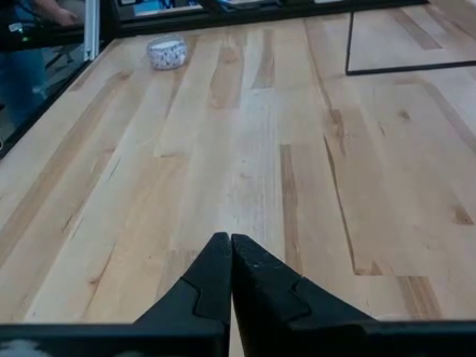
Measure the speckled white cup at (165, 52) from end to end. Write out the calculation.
Actual size ~ 6.1 cm
Edge pixels: (147, 52), (187, 52)
Apparent size = 187 - 147 = 40 px
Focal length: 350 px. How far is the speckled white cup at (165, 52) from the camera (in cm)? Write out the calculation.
Depth = focal length * actual size / apparent size = 350 * 6.1 / 40 = 53.4 cm
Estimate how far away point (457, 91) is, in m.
0.38
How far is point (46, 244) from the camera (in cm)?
29.4
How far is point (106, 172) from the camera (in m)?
0.36
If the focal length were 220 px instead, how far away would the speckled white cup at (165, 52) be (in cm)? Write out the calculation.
Depth = focal length * actual size / apparent size = 220 * 6.1 / 40 = 33.5 cm
